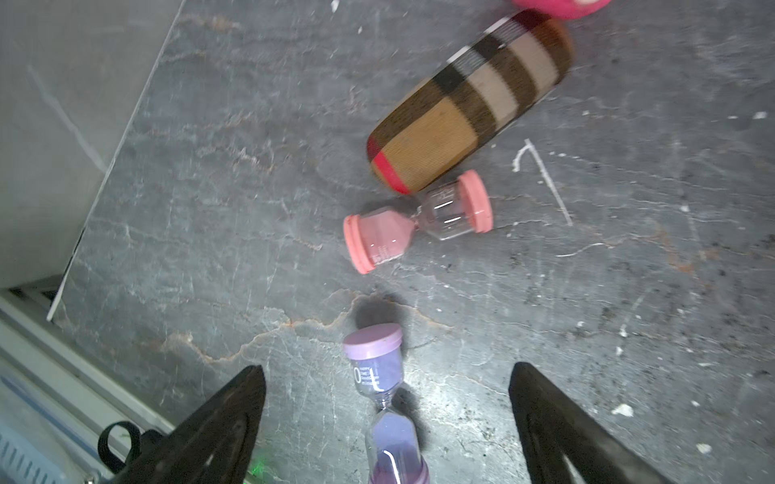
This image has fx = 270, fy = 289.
The distance from the camera to the brown-and-tan plaid oblong case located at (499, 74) is 18.2 cm.
In gripper coordinates, the vertical delta from the gripper's pointing axis to the pink hourglass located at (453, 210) is 1.6 cm up.
The lateral correction needed for the brown-and-tan plaid oblong case is to the right.
Relative to the jaws, the side-to-side position of the pink hourglass is 4.6 cm right.
In my own camera frame, to point at the brown-and-tan plaid oblong case I have to go up.
The gripper's remaining advance to be level with the pink hourglass is 11.1 cm.
